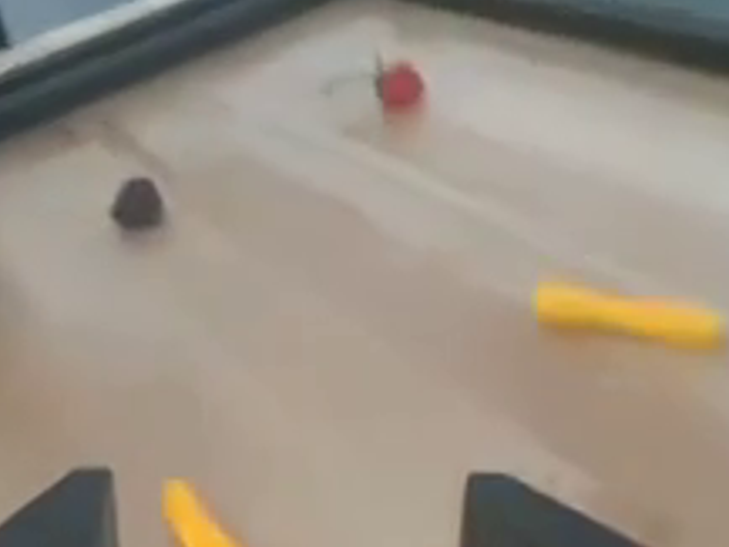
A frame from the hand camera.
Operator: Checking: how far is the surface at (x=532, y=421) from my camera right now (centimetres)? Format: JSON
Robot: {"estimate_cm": 36.3}
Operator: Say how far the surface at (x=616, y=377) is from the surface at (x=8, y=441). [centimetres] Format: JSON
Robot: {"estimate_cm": 22.3}
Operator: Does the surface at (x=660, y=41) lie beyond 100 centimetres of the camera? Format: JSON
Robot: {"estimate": false}
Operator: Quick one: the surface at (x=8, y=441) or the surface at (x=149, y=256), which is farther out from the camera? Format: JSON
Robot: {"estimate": "surface at (x=149, y=256)"}
